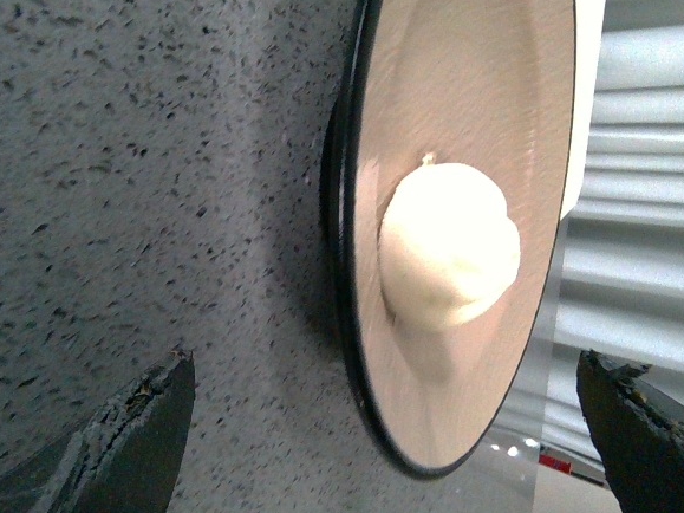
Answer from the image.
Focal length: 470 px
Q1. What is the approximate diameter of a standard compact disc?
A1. A standard compact disc is approximately 12 centimetres in diameter.

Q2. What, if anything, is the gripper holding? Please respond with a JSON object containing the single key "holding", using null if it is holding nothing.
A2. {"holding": null}

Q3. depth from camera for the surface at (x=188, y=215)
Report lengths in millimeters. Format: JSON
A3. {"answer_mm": 118}

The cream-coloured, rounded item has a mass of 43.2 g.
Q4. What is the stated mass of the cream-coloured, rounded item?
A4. 43.2 g

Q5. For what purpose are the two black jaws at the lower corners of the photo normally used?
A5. Grasping objects

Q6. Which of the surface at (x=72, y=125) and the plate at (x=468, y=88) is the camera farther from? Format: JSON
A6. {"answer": "plate at (x=468, y=88)"}

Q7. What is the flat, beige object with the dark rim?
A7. A plate

